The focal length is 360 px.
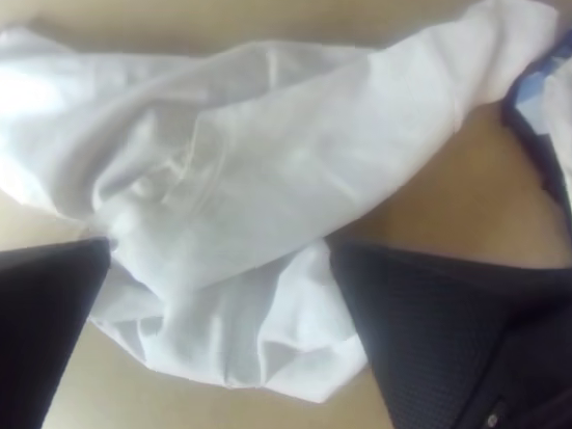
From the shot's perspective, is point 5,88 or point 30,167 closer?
point 30,167

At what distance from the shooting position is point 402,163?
230mm

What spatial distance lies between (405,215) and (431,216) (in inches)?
0.88

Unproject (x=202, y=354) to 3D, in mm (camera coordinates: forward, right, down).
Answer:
(245, -57, 105)

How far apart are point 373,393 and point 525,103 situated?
0.872ft

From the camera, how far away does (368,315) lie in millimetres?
92

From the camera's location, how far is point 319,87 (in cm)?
23.6

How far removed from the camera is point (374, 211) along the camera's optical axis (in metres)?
0.272

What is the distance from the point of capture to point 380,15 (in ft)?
0.915

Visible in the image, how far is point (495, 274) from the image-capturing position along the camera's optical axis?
0.061 metres

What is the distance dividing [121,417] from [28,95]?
0.334m

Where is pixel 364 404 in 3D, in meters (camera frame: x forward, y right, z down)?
(0.264, 0.071, 0.160)

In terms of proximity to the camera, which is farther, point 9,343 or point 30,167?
point 30,167

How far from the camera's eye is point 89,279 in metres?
0.082

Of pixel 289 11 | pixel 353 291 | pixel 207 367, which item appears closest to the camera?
pixel 353 291

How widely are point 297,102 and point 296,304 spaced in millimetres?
138

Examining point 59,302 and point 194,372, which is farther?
point 194,372

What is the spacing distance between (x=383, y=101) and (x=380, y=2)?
125 millimetres

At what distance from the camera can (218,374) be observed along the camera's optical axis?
0.249 meters

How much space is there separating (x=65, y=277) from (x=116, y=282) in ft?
0.639

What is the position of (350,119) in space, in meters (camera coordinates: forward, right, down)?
(0.230, 0.044, -0.061)

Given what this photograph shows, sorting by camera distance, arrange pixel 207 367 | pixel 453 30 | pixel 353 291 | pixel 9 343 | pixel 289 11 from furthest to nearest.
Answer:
pixel 289 11, pixel 207 367, pixel 453 30, pixel 353 291, pixel 9 343

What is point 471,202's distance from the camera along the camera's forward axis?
26.8cm
